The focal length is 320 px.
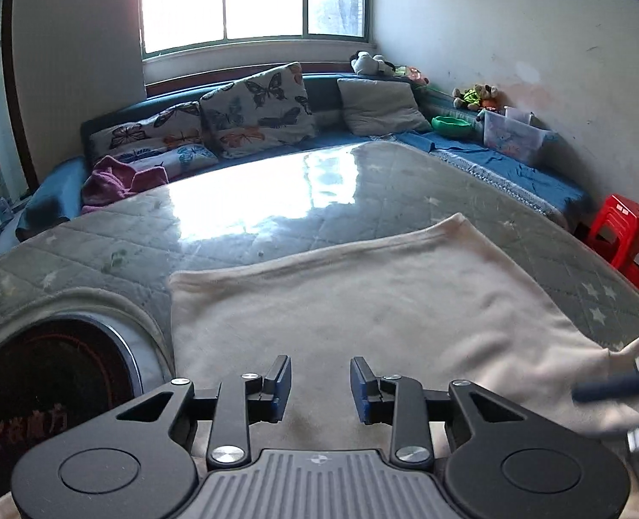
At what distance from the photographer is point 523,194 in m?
1.22

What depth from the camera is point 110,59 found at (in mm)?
1208

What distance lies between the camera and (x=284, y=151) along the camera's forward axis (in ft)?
5.24

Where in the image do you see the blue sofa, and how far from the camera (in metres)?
(490,157), 1.546 metres

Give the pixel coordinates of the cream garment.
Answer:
[362,294]

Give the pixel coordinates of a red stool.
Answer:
(626, 238)

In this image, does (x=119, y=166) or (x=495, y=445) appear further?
(x=119, y=166)

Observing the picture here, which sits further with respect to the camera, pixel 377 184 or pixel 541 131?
pixel 541 131

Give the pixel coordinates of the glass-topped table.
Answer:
(242, 200)

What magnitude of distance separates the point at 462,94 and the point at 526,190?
1139 millimetres

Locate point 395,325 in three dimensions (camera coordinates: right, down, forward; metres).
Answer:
(0.052, 0.045, 0.209)

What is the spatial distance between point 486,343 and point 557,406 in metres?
0.07

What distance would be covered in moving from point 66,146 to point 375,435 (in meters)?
2.00

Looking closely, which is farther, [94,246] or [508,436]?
[94,246]

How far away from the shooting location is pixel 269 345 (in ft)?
0.64

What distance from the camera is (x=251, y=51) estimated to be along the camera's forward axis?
6.827ft

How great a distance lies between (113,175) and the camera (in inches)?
43.91

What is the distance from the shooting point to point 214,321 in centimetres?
21.5

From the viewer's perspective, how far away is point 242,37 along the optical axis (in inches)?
82.76

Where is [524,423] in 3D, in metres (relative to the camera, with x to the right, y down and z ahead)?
(0.054, 0.041, 0.061)

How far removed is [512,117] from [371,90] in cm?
92.2
